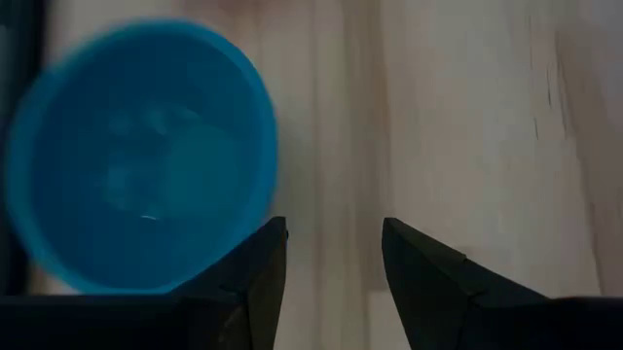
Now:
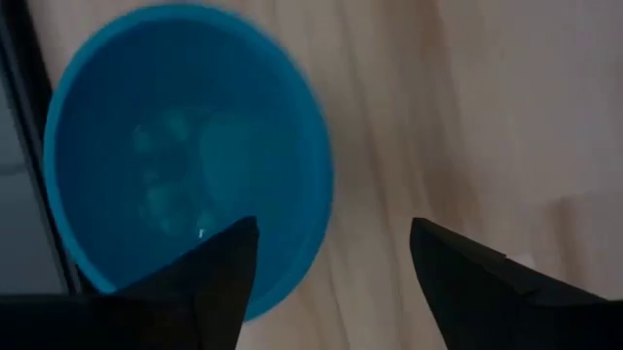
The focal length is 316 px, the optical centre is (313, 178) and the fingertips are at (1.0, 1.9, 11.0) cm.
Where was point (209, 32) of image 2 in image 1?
[208, 52]
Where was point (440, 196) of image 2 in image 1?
[366, 244]
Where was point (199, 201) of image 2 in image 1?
[153, 191]
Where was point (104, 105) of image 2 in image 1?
[98, 88]
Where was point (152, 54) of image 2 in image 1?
[154, 58]
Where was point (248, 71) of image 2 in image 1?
[231, 90]
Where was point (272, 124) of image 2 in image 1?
[238, 140]
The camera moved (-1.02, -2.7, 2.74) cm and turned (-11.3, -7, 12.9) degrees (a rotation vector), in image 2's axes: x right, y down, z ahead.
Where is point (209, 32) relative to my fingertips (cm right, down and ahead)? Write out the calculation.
Same point in image 1: (208, 52)
Lens distortion: small
Corrected for the turn = (208, 52) rotated by (11.3, 7, -12.9) degrees = (208, 5)
Parallax in y = 5 - 32 = -27 px
Pixels from centre = 5 - 178 = -173 px
Depth = (focal length * move down - pixels from centre * move ahead) / parallax = (316 * (-2.7) - (-173) * 2.74) / (-27) = (-853.2 - (-474.02)) / (-27) = -379.18 / (-27) = 14.0 cm
Right of the camera = (x - centre x) * depth / focal length = (209 - 313) * 14.0 / 316 = -4.6 cm
Down from the camera = (y - centre y) * depth / focal length = (32 - 178) * 14.0 / 316 = -6.5 cm
Offset = (right, down, depth) - fingertips = (-4.6, -6.5, 14.0) - (1.0, 1.9, 11.0) = (-5.6, -8.4, 3.0) cm
Between the fingers? no
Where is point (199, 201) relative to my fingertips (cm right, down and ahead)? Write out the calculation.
Same point in image 1: (153, 191)
Lens distortion: small
Corrected for the turn = (153, 191) rotated by (11.3, 7, -12.9) degrees = (198, 159)
Parallax in y = 159 - 201 = -42 px
Pixels from centre = 159 - 178 = -19 px
Depth = (focal length * move down - pixels from centre * move ahead) / parallax = (316 * (-2.7) - (-19) * 2.74) / (-42) = (-853.2 - (-52.06)) / (-42) = -801.14 / (-42) = 19.1 cm
Right of the camera = (x - centre x) * depth / focal length = (199 - 313) * 19.1 / 316 = -6.9 cm
Down from the camera = (y - centre y) * depth / focal length = (201 - 178) * 19.1 / 316 = 1.4 cm
Offset = (right, down, depth) - fingertips = (-6.9, 1.4, 19.1) - (1.0, 1.9, 11.0) = (-7.9, -0.5, 8.1) cm
Between the fingers? no
